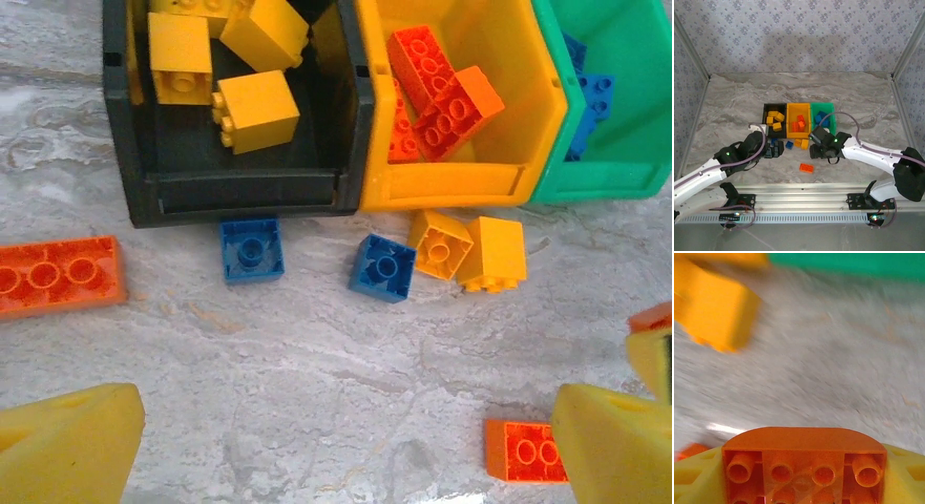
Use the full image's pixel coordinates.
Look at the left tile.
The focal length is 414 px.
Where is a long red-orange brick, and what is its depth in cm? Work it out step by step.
Location: (58, 275)
Endpoints: (56, 240), (64, 309)
Apparent size = √((64 − 56)² + (309 − 240)²) = 69 px
Physical size ≈ 3.3 cm
Depth = focal length × physical size / apparent size = 414 × 3.3 / 69 = 19.8 cm
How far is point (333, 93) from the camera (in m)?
0.23
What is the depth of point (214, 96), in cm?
23.2
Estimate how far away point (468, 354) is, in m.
0.27
